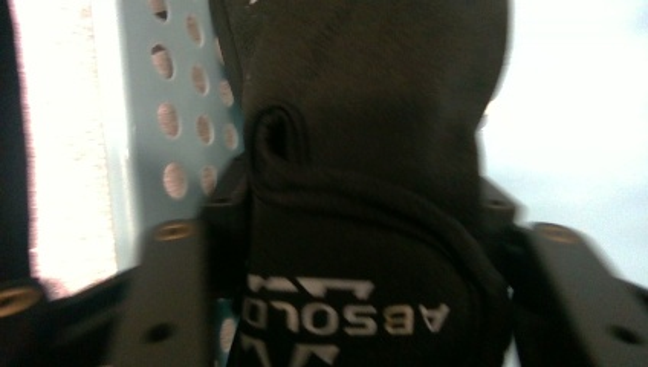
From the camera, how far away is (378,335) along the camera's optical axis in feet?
0.21

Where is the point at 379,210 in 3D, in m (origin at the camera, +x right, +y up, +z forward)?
(0.012, -0.006, 0.070)

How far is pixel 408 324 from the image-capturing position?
0.216 feet

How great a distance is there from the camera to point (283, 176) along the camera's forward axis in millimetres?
73

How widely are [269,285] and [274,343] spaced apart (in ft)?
0.04

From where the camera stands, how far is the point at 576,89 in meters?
0.12

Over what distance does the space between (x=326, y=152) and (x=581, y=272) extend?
5.4cm

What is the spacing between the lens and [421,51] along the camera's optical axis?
3.04 inches

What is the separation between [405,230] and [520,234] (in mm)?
27

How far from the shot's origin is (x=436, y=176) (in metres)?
0.07

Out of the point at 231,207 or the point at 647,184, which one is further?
the point at 647,184

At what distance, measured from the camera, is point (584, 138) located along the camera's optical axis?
4.63 inches

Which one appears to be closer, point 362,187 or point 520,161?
point 362,187

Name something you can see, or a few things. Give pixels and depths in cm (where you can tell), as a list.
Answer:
- perforated teal plastic basket (164, 130)
- black fabric glove (367, 190): 7.0 cm

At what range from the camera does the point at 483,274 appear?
70 millimetres

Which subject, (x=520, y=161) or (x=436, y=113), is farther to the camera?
(x=520, y=161)

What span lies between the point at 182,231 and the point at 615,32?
0.15 metres

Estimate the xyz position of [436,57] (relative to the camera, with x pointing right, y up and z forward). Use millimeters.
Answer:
(27, 30, 78)
